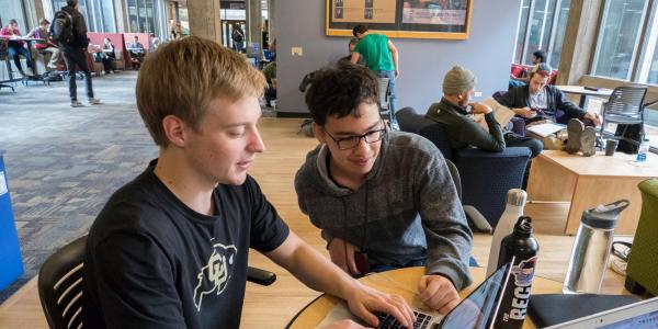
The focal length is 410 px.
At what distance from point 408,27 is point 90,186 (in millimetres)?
4574

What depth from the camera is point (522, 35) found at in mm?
9047

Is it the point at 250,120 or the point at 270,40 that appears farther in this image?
the point at 270,40

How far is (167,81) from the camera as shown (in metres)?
0.77

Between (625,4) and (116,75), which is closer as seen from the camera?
(625,4)

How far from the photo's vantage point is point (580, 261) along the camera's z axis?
113 centimetres

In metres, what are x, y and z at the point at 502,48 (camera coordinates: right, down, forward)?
(2.56, -1.70, 6.00)

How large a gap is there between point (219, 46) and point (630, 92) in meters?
5.31

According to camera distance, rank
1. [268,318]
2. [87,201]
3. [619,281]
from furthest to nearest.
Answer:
[87,201] → [619,281] → [268,318]

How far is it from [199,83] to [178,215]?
0.26 meters

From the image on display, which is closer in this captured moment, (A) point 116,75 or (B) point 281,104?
(B) point 281,104

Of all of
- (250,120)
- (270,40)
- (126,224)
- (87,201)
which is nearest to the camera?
(126,224)

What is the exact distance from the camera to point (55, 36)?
5.90m

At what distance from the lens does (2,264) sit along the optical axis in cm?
196

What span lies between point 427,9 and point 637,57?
3190mm

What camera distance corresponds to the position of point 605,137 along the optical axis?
353 cm

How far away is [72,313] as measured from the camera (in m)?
0.86

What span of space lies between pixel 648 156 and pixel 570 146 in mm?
576

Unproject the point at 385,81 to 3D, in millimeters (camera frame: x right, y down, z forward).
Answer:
(652, -956, 4711)

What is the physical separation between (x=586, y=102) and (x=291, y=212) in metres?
5.03

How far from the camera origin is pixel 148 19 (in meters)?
17.2

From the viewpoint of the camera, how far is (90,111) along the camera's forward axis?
6.29 metres

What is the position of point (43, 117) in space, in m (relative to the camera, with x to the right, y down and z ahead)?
(-3.98, -0.65, 5.69)
